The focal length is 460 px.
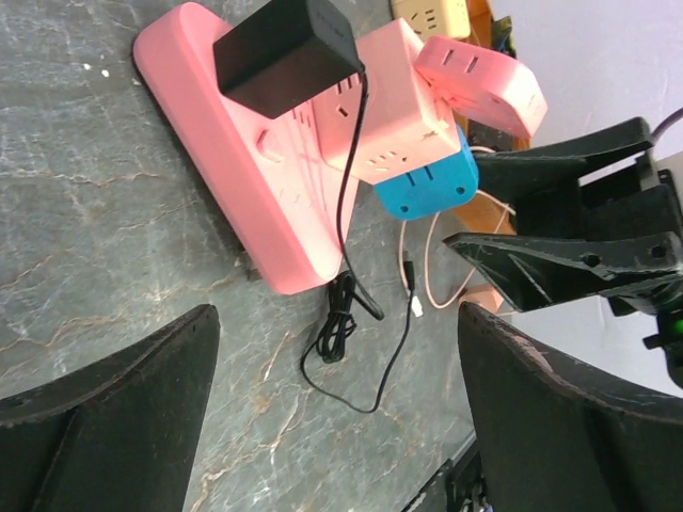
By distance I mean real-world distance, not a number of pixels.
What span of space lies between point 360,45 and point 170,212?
0.126 metres

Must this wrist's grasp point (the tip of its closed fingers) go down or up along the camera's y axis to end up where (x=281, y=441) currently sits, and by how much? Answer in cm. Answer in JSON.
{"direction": "down", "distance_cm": 8.5}

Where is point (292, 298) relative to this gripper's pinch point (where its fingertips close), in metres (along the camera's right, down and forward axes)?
(-0.028, 0.006, 0.129)

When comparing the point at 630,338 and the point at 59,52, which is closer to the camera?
the point at 59,52

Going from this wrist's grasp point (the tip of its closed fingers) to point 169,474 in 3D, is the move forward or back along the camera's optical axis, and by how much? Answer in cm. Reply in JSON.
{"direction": "back", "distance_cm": 4.4}

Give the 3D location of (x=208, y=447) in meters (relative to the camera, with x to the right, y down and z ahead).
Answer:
(-0.063, 0.090, 0.216)

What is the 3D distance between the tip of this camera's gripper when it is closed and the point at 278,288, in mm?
81

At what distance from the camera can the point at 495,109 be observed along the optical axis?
8.38 inches

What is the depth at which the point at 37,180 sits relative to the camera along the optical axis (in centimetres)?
16.1

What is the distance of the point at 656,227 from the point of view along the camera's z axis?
26.9 centimetres

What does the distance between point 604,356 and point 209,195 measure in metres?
0.735

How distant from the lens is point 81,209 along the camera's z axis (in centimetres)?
17.3

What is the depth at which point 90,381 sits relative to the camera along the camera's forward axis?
0.087 metres

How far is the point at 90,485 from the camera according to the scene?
0.239 feet

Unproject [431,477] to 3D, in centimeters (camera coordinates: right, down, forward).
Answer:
(8.7, 21.4, 44.4)

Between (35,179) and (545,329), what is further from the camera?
(545,329)

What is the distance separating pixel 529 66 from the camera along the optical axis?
2.597ft

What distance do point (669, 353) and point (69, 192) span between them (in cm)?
39.5

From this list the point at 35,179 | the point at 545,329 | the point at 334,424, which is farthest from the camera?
the point at 545,329

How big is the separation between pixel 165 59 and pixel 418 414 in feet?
1.176

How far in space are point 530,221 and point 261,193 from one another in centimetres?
21.6

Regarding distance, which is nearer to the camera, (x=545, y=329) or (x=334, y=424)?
(x=334, y=424)

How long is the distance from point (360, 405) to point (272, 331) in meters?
0.114

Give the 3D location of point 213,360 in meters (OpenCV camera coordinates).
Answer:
(-0.040, 0.033, 0.145)

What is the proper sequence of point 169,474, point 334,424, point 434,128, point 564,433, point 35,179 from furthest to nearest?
1. point 334,424
2. point 434,128
3. point 35,179
4. point 169,474
5. point 564,433

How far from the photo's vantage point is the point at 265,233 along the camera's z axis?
8.21 inches

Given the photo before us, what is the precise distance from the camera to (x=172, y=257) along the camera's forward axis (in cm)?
20.7
